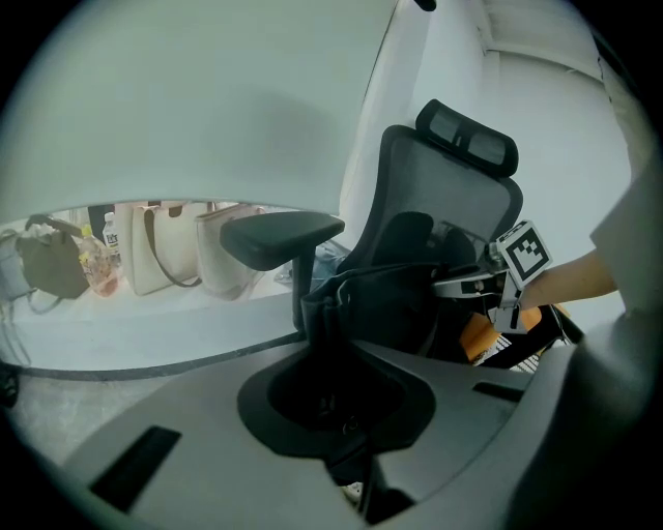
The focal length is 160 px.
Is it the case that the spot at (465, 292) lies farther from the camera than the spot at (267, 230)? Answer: Yes
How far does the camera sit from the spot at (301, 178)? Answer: 522mm
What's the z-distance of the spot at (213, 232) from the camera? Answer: 310mm
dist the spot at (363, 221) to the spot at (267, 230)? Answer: 483mm
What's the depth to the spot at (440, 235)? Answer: 426mm
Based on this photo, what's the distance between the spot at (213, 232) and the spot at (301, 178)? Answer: 358mm
